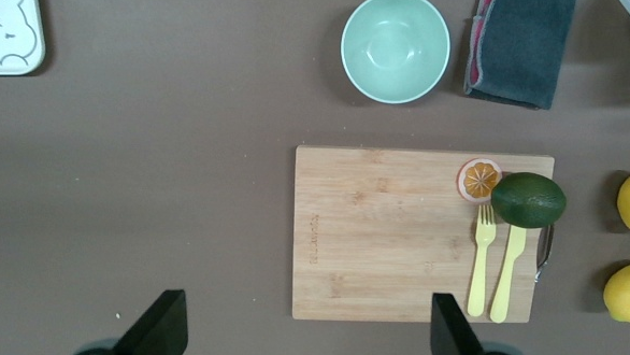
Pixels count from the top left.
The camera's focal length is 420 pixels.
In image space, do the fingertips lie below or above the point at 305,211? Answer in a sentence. In the photo, the fingertips are below the point at 305,211.
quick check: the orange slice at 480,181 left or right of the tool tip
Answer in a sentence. Compared with the jaws, the orange slice at 480,181 is off to the right.
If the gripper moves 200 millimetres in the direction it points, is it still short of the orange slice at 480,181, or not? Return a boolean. true
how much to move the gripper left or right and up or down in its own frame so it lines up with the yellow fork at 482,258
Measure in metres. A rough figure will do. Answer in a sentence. To center the yellow fork at 482,258 on the tool axis, the gripper moves 0.20 metres to the right and 0.13 metres down.
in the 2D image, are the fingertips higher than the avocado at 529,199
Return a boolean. False.
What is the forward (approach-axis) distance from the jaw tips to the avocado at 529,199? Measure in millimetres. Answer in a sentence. The fingertips would draw level with the avocado at 529,199 after a forward move of 307 millimetres.
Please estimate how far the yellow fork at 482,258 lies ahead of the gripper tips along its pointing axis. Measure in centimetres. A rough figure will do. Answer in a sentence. Depth-wise, along the approach, the yellow fork at 482,258 lies in front of the fingers by 37 centimetres.
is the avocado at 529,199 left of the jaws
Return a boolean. false
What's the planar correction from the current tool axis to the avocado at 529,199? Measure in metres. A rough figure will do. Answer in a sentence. The sideways and vertical offset from the gripper's axis to the avocado at 529,199 is 0.23 metres to the right and 0.03 metres down.
